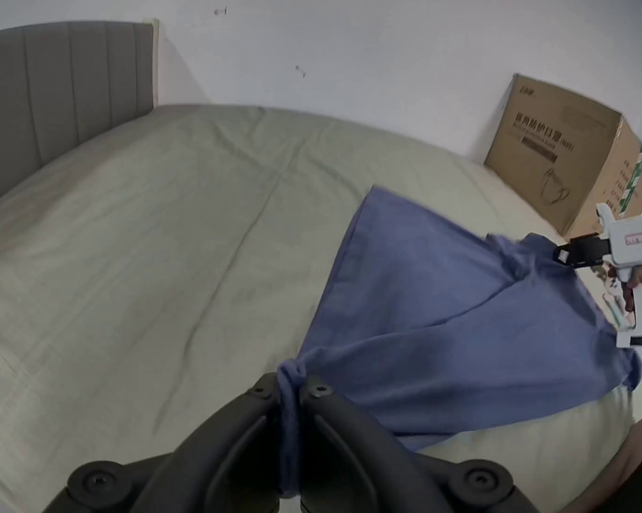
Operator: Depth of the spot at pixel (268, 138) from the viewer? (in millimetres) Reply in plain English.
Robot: 599 mm from the camera.
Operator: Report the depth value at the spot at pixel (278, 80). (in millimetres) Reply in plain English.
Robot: Roughly 891 mm from the viewpoint.
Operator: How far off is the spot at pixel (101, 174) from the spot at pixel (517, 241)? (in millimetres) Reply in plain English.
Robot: The distance is about 838 mm.
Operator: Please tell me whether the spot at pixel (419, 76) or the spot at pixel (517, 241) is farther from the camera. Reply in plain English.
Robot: Looks like the spot at pixel (419, 76).
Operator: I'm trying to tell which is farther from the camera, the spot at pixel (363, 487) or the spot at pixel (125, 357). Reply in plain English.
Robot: The spot at pixel (125, 357) is further away.
